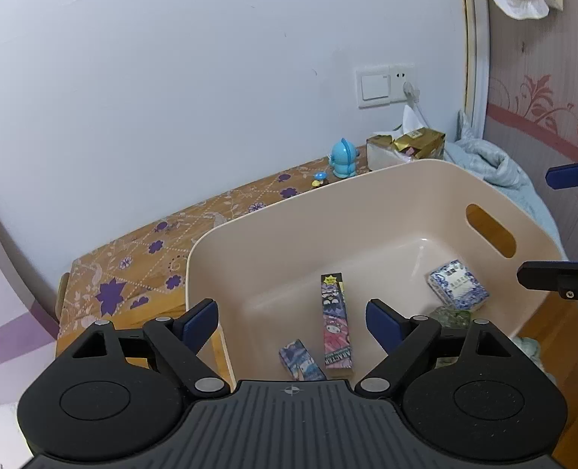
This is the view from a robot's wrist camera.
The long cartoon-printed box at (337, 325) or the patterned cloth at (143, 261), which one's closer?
It's the long cartoon-printed box.
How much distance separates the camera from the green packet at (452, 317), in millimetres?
Depth: 229 millimetres.
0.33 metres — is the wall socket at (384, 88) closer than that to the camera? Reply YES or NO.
NO.
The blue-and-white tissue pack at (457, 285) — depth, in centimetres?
Looks like 27 centimetres.
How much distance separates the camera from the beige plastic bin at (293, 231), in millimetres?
Looks like 288 millimetres.
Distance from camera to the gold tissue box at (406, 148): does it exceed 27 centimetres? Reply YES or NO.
YES.
